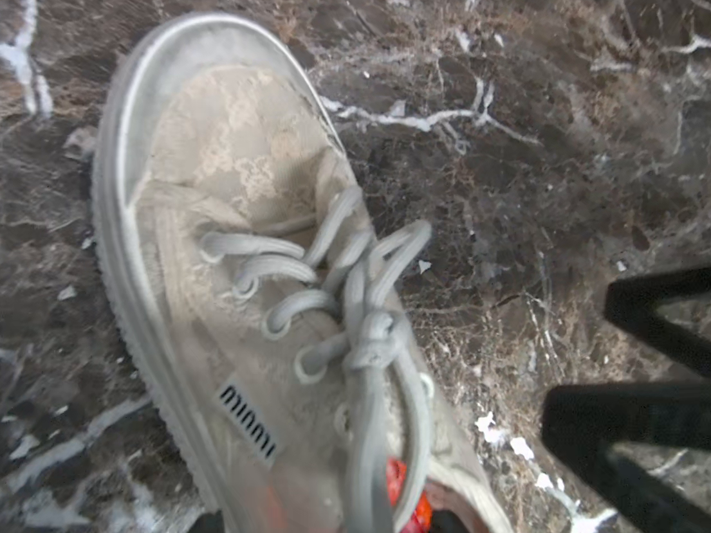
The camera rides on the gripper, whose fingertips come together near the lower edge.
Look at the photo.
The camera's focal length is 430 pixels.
In this camera frame, is the shoe at (249, 271) above or below where the gripper is pointing, i.e. should it move up or down?
Answer:
Up
How far forward along the tool axis does the shoe at (249, 271) sit relative to the gripper's fingertips?
Answer:
0.047 meters
Should you shift left or right to be lined up with the shoe at (249, 271)?
Answer:
Left
